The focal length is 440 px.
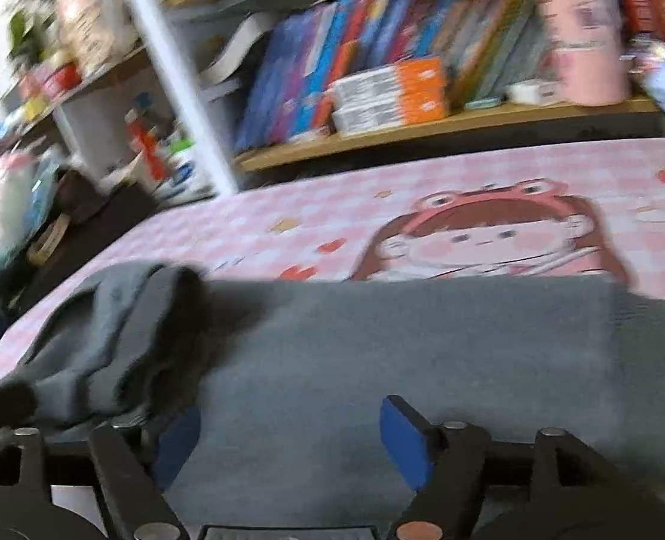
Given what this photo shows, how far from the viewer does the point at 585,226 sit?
30.0 cm

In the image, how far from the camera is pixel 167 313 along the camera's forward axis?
0.253 metres

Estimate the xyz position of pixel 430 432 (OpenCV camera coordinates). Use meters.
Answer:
(0.022, 0.035, 0.093)

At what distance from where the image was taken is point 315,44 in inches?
23.74

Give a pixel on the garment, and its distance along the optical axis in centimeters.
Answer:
(422, 355), 21.0 centimeters

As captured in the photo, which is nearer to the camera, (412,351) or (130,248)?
(412,351)

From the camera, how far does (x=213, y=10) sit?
0.656 meters

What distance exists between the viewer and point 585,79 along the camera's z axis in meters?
0.416

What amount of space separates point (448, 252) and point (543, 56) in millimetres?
366

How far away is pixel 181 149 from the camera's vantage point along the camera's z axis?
0.768 m

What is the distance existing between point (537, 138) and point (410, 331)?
418 mm

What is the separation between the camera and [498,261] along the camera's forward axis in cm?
29.9

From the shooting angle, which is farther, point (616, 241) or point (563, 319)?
point (616, 241)

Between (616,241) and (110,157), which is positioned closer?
(616,241)

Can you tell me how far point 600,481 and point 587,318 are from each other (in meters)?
0.117

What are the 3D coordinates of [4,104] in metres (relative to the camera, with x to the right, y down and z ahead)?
(-1.096, -0.596, 1.143)

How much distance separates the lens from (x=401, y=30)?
0.547 m

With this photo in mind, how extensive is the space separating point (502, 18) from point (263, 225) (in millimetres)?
412
